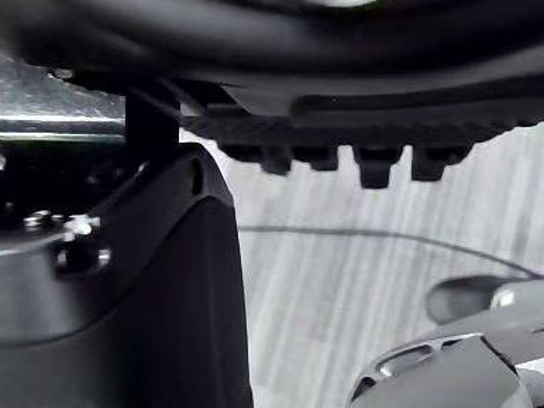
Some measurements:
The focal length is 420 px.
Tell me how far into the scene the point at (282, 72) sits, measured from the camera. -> 53 mm.
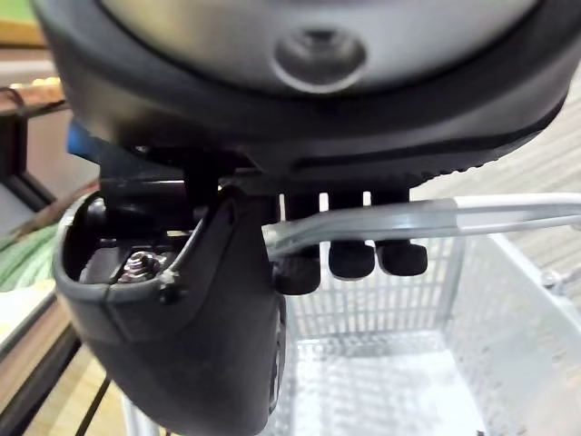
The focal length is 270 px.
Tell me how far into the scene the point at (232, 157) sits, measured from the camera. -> 70 mm.
